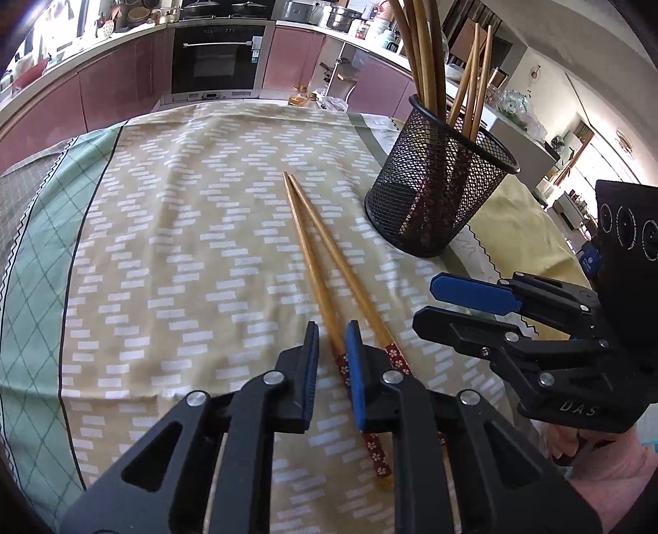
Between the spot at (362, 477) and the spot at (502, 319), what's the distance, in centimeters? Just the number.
16.7
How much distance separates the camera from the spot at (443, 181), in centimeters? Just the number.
14.0
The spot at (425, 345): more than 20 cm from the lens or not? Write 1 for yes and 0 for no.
0
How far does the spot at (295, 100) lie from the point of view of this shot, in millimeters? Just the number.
1499
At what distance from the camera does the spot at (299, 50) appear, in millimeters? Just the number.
1579
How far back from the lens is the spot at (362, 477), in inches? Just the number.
3.6
